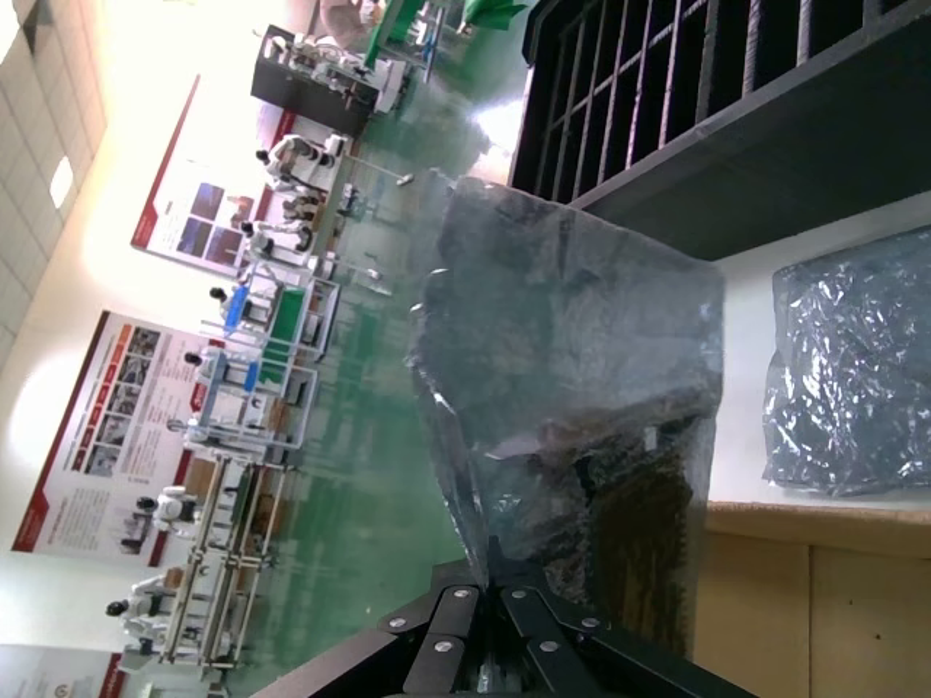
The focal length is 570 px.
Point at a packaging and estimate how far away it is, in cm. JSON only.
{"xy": [848, 396], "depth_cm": 37.6}
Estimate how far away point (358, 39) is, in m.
5.326
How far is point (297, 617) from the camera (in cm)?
445.9
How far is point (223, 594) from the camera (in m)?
5.582
